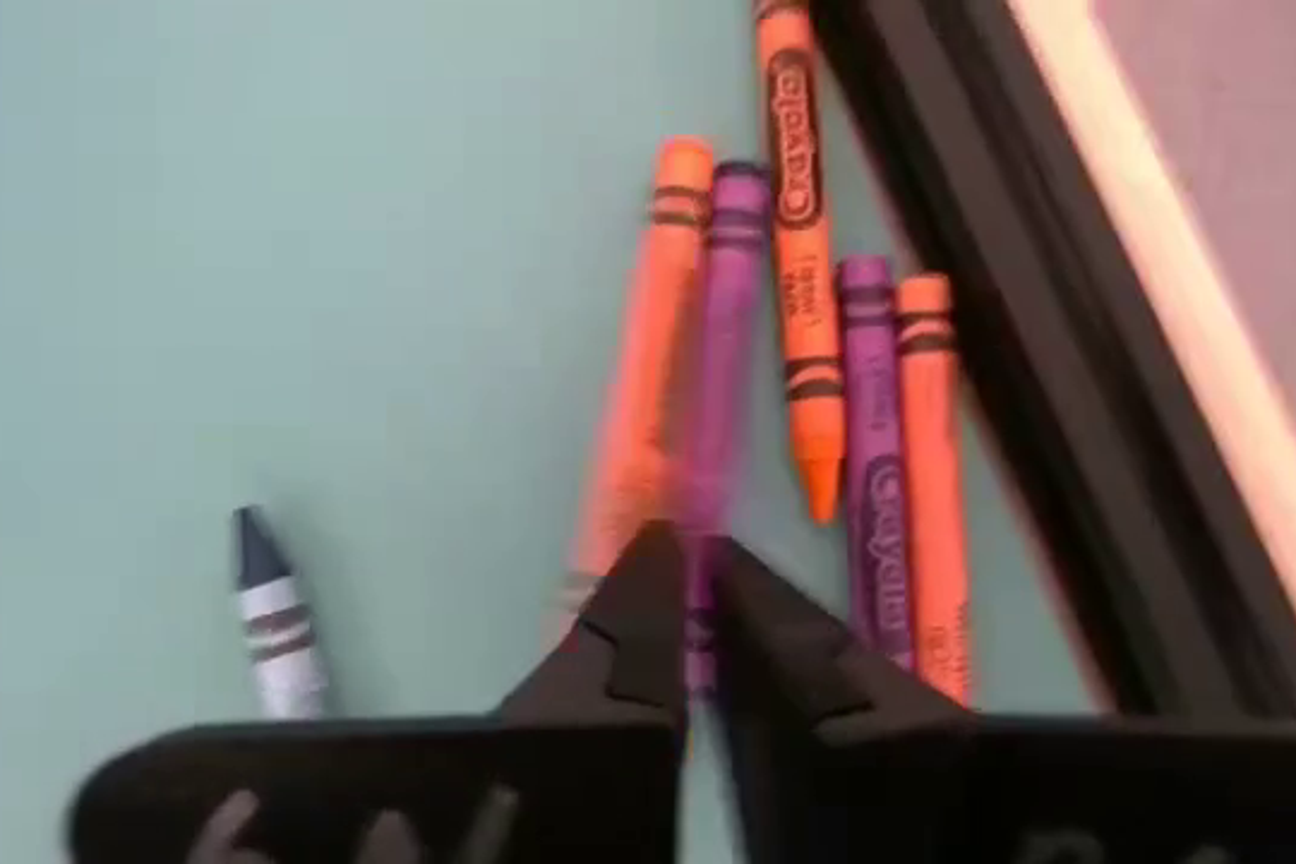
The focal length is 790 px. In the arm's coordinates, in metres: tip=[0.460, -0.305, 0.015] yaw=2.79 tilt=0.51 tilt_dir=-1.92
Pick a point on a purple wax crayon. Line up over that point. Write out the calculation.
Purple wax crayon: at (721, 361)
Going straight down, the gripper lands at: (693, 571)
Error right in the image ≈ 0.003 m
Error up in the image ≈ 0.028 m
Image right, in the arm's axes = (cos(yaw), sin(yaw)) = (cos(2.79), sin(2.79)) = (-0.939, 0.344)
Image up, in the arm's axes = (-sin(yaw), cos(yaw)) = (-0.344, -0.939)
Move = error right × image right + error up × image up = 0.003 × (-0.939, 0.344) + 0.028 × (-0.344, -0.939) = (-0.012, -0.025) m
Goal = tip + move = (0.460, -0.305) + (-0.012, -0.025) = (0.448, -0.330) m
Distance to move = √((-0.012)² + (-0.025)²) = 0.028 m
Already lined up (within 0.02 m)? 0.028 ≥ 0.02, so no
